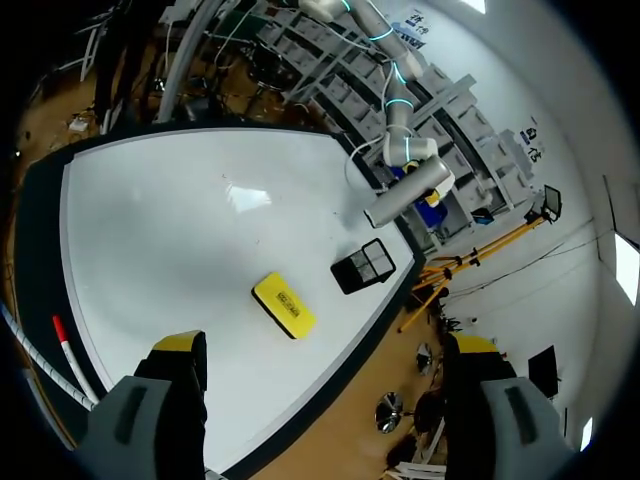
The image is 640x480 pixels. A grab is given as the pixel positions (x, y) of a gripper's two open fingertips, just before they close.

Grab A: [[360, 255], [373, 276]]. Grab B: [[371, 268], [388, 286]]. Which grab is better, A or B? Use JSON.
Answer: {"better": "B", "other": "too_narrow"}

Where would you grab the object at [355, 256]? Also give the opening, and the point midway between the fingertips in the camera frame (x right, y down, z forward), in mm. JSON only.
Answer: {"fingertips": [[358, 246], [378, 285]], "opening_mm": 88, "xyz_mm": [87, 42, 411]}

